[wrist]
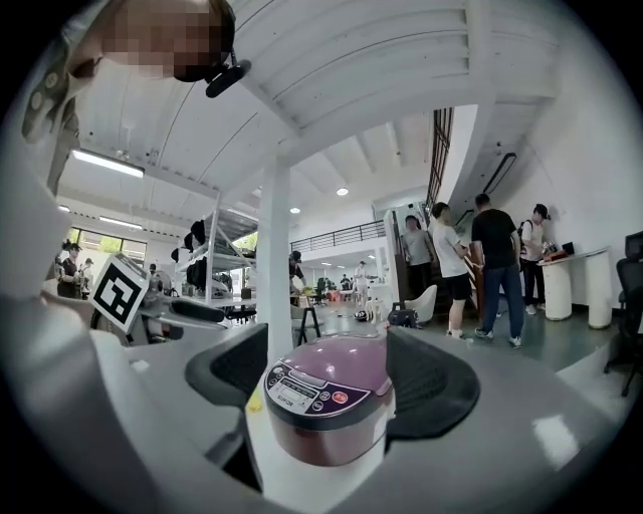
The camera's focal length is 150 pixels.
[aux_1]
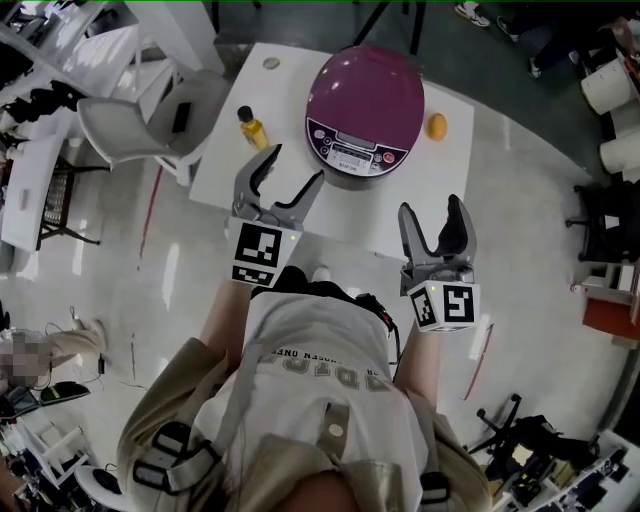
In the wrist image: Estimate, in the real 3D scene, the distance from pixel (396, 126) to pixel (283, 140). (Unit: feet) 14.5ft or so.
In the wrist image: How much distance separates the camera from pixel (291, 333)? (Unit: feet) Looks like 4.4ft.
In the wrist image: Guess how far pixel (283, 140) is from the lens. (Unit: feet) Approximately 5.1ft.
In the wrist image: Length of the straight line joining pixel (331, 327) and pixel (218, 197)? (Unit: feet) About 9.4ft apart.
